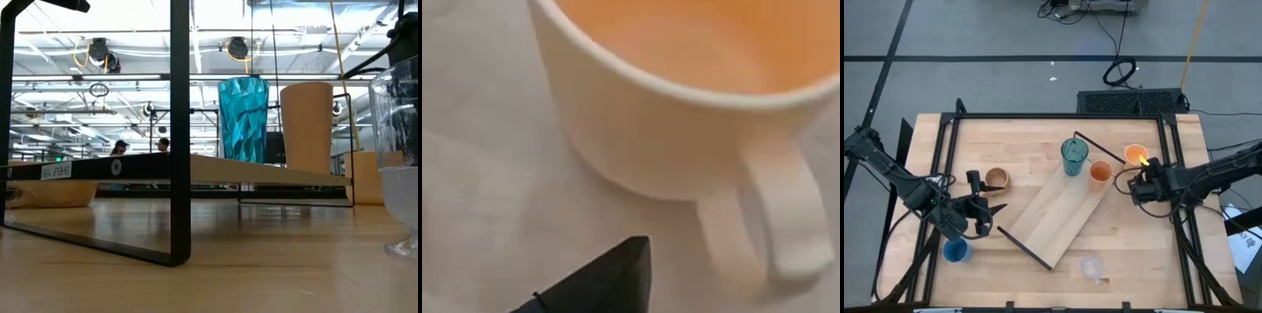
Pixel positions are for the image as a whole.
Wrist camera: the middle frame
Input: Report the depth value at the orange handled mug seen at (711, 40). (Unit: centimeters) Round it.
Output: 18 centimetres.
Input: If you stretched a string from the orange handled mug seen at (711, 40) straight to the spot at pixel (617, 37), how long would it be, in centimeters? Round it.
Output: 3 centimetres.
Input: How far away does the spot at pixel (499, 43) sit from the point where this was shot, in centimeters? Round it.
Output: 19 centimetres.
Input: How far off is the spot at pixel (472, 24) from the spot at pixel (621, 11), in centimeters? Round it.
Output: 6 centimetres.
Input: Estimate the distance from the camera to the spot at pixel (430, 60). (Unit: centimeters) Round it.
Output: 19 centimetres.
